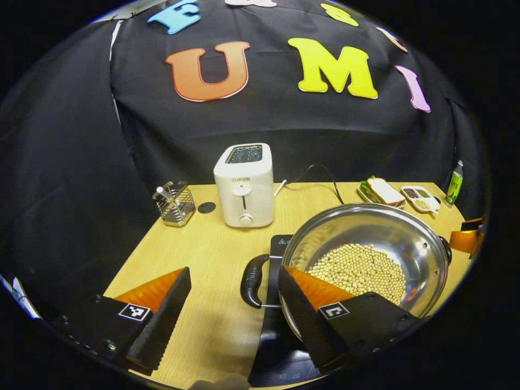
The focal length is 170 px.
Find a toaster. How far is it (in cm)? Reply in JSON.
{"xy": [245, 183], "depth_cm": 32.4}
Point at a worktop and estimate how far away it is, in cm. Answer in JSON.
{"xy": [195, 260], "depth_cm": 32.4}
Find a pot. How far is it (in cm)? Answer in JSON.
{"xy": [366, 260], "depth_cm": 19.5}
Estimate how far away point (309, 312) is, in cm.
7.3
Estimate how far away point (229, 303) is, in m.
0.23
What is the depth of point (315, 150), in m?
0.54
